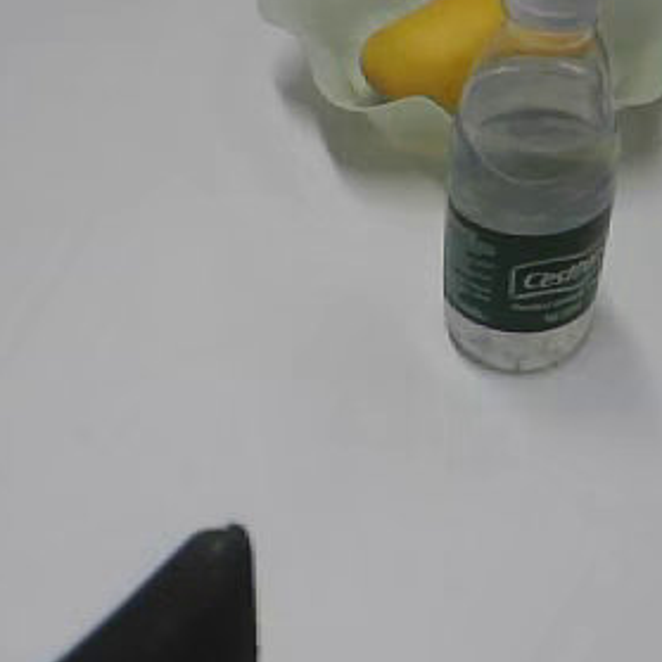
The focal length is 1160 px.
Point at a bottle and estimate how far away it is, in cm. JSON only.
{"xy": [535, 126], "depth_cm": 37.7}
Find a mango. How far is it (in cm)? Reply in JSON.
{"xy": [421, 55], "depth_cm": 53.3}
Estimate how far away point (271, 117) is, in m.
0.565
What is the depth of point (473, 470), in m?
0.425
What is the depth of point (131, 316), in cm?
47.1
